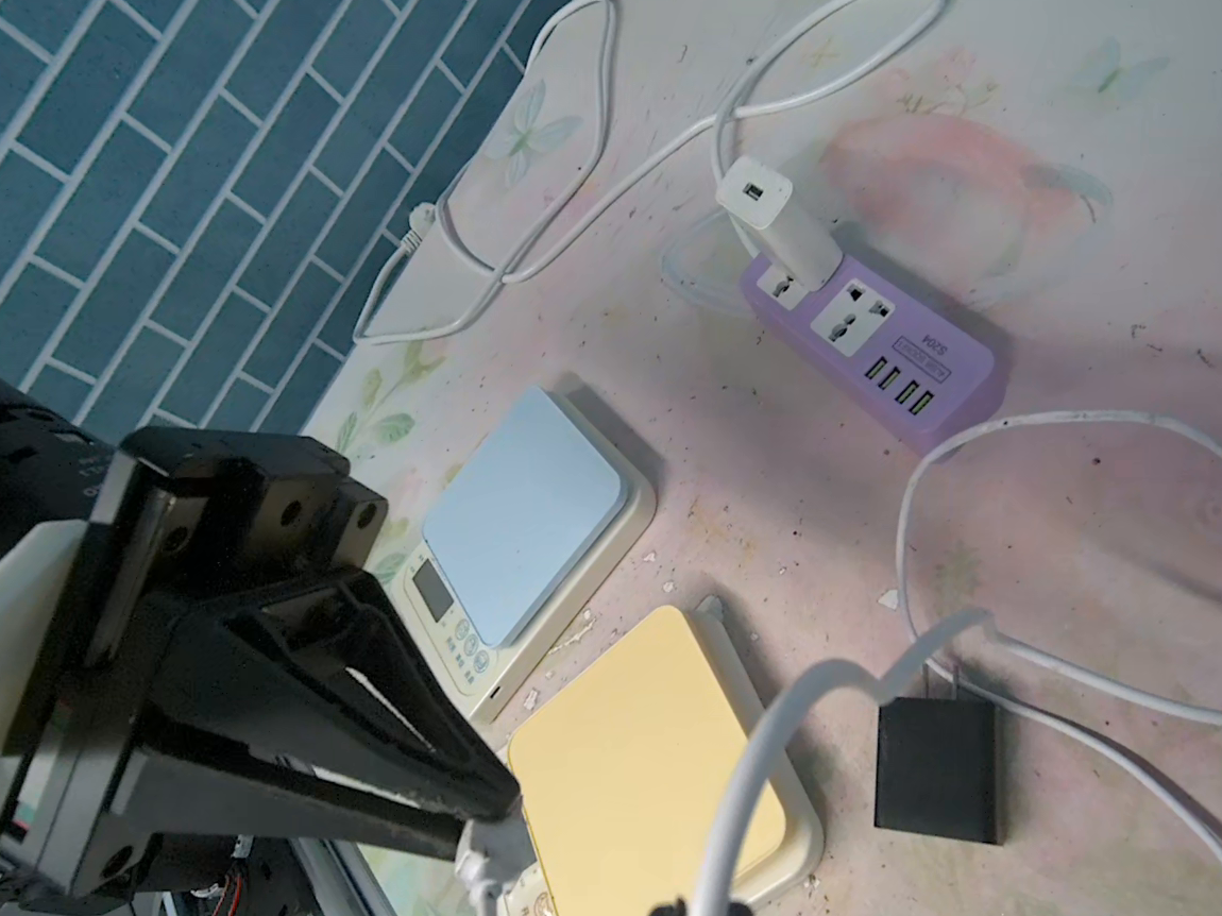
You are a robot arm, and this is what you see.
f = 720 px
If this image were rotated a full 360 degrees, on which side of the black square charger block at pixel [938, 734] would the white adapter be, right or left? left
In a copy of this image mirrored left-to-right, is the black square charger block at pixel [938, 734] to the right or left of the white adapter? left
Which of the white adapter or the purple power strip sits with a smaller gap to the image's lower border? the purple power strip
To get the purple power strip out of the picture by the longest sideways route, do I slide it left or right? left
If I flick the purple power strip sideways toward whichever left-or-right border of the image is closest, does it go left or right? right
